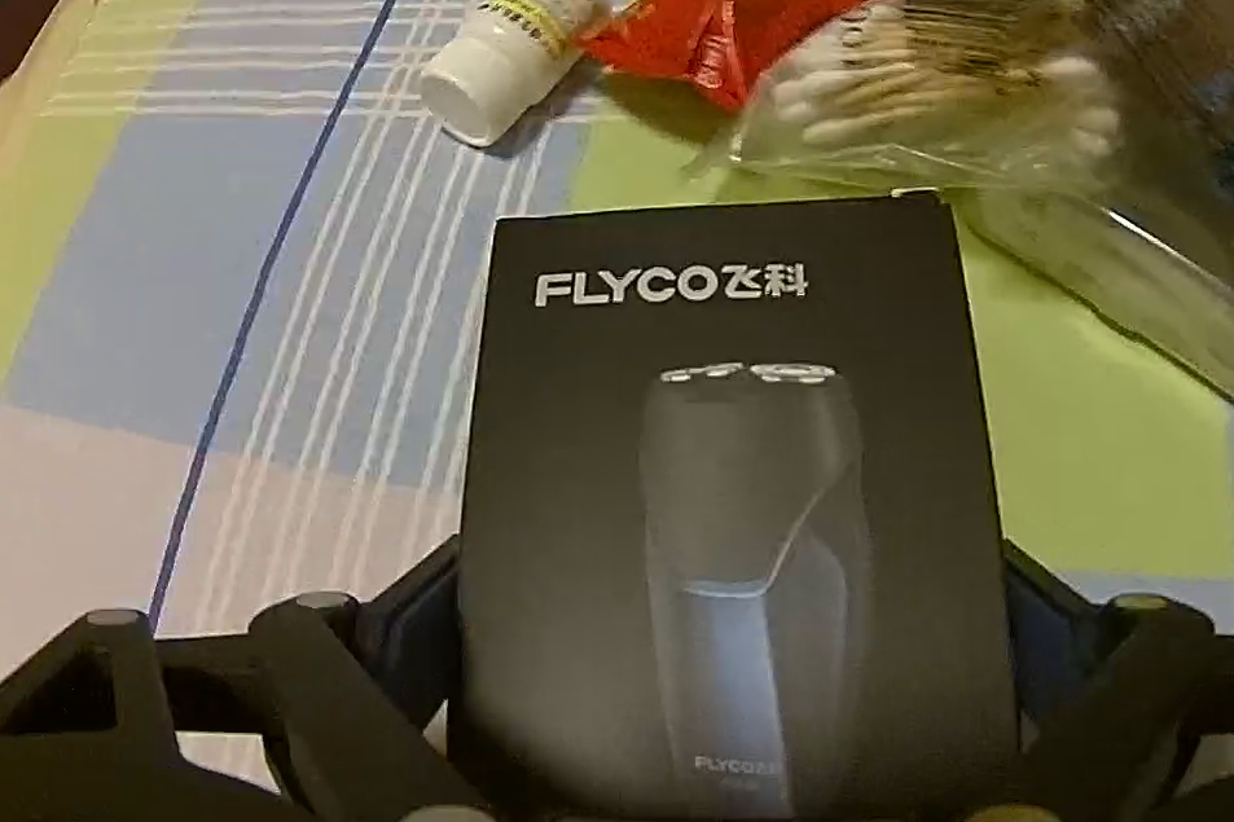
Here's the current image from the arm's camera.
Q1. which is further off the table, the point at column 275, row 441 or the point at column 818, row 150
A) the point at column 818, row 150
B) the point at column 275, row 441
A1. A

